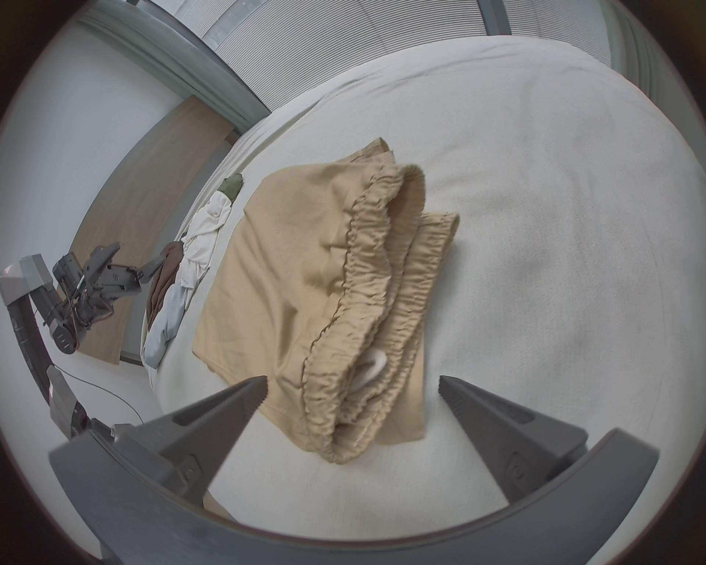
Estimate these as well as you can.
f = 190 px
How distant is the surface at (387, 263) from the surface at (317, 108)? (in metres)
About 0.569 m, straight-line.

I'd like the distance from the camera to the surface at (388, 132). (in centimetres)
Looks like 20.6 cm.

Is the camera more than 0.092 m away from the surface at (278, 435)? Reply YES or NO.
YES

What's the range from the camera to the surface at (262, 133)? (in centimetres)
60.6 cm from the camera.

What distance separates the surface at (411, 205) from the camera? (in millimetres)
Its depth is about 103 mm.

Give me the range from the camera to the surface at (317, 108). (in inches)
About 15.8 in.

